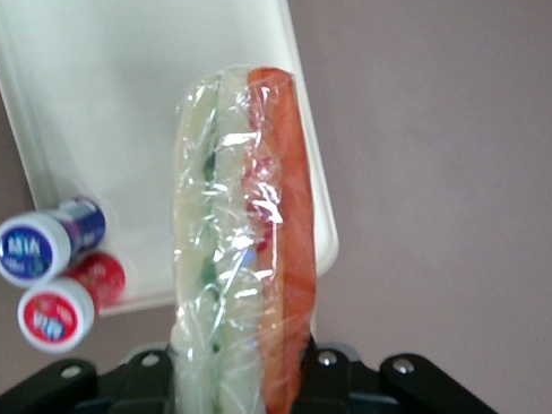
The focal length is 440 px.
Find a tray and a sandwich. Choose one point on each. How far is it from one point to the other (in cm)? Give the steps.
Tray: pixel (115, 46), depth ≈ 38.2 cm
Sandwich: pixel (240, 260), depth ≈ 11.5 cm
Offset in the image plane ≈ 18.8 cm
Depth offset = 38.2 - 11.5 = 26.7 cm
Distance = √(offset in the image plane² + depth offset²) = √(18.8² + 26.7²) = 32.7 cm
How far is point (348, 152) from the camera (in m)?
0.382
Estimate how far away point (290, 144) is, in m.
0.129
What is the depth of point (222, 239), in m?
0.118
